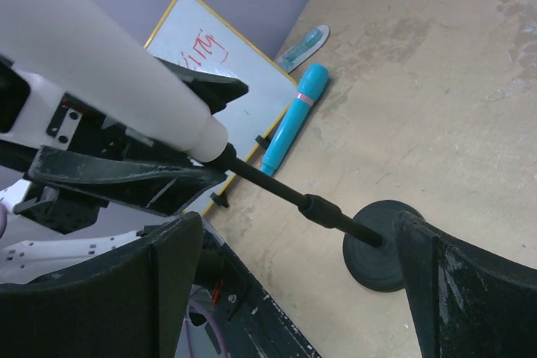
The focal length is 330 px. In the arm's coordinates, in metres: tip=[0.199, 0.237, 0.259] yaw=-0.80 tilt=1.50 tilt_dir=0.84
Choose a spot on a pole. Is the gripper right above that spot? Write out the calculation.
Pole: pixel (308, 205)
Spot straight below the gripper: (475, 306)
Gap right in the image ≈ -0.073 m
Gap up in the image ≈ 0.072 m
Image right, in the arm's axes = (cos(yaw), sin(yaw)) = (cos(-0.80), sin(-0.80)) = (0.697, -0.717)
Image up, in the arm's axes = (-sin(yaw), cos(yaw)) = (0.717, 0.697)
Move = gap right × image right + gap up × image up = -0.073 × (0.697, -0.717) + 0.072 × (0.717, 0.697) = (0.001, 0.103) m
New position = tip + move = (0.199, 0.237) + (0.001, 0.103) = (0.200, 0.340) m
Distance to move = √(0.001² + 0.103²) = 0.103 m
Lined up (within 0.02 m)? 0.103 ≥ 0.02, so no
